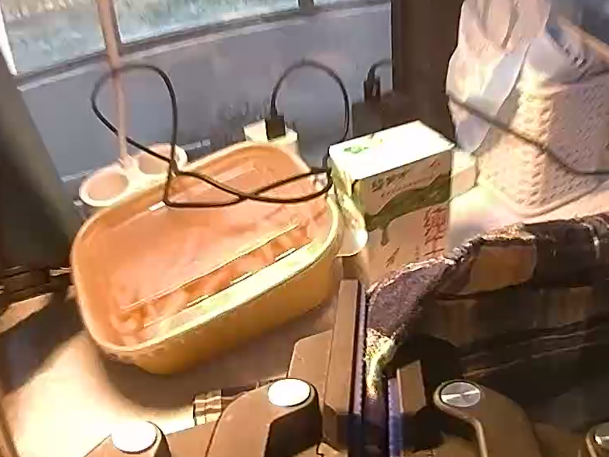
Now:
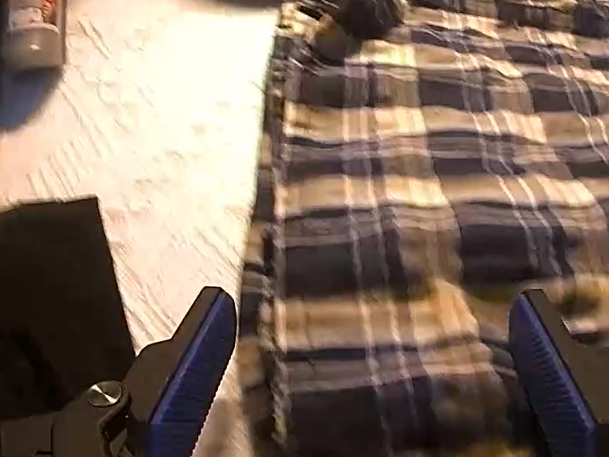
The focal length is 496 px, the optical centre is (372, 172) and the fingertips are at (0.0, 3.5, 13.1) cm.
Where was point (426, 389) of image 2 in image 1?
out of view
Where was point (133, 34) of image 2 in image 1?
[83, 454]
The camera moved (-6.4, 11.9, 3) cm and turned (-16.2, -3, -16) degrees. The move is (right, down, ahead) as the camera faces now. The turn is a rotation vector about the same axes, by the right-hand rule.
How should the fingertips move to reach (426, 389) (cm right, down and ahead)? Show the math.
Same point in image 1: out of view, so can't triangulate
Depth ≈ 10.7 cm
Right of the camera ≈ 1.2 cm
Down from the camera ≈ 5.1 cm
Offset = (right, down, depth) − fingertips = (1.2, 5.1, 10.7) − (0.0, 3.5, 13.1) = (1.2, 1.6, -2.4) cm
Between the fingers? maybe
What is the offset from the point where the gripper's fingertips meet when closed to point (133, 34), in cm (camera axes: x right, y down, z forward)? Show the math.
Same point in image 1: (83, 454)
Lens distortion: too large to triangulate
Depth ≈ 22.2 cm
Right of the camera ≈ -12.0 cm
Down from the camera ≈ -6.9 cm
Offset = (right, down, depth) − fingertips = (-12.0, -6.9, 22.2) − (0.0, 3.5, 13.1) = (-12.0, -10.4, 9.1) cm
Between the fingers? no
